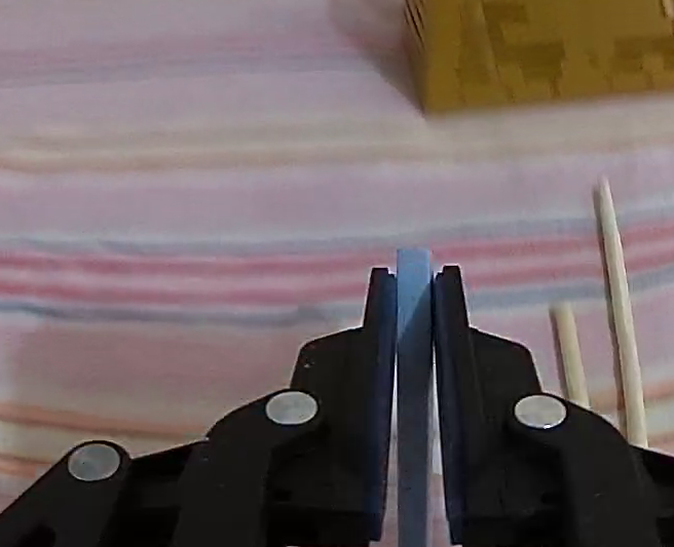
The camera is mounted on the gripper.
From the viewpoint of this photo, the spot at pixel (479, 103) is 28.0 cm away.
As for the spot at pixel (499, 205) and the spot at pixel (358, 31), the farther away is the spot at pixel (358, 31).
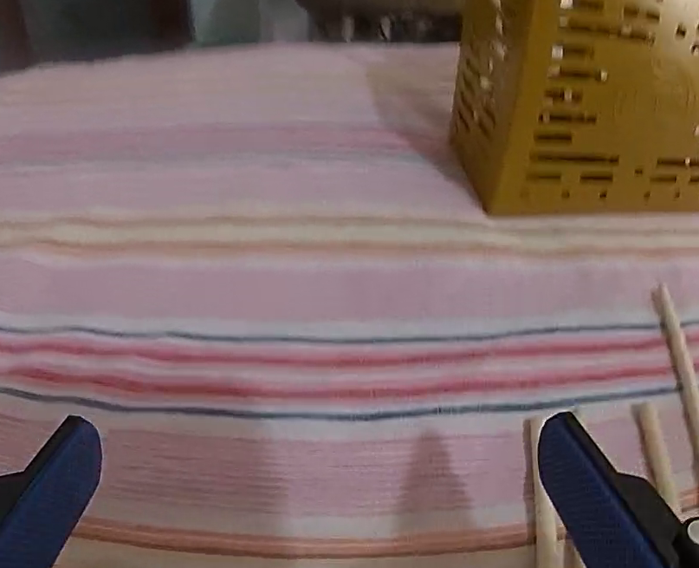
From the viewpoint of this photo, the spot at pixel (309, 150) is 27.2 cm away.
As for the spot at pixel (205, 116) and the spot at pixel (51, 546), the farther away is the spot at pixel (205, 116).
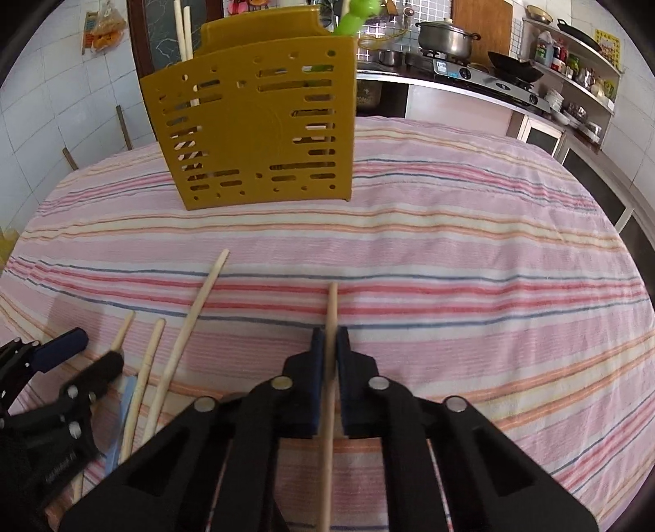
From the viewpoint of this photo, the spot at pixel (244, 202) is 20.3 cm away.
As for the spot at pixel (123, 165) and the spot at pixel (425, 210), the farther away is the spot at pixel (123, 165).
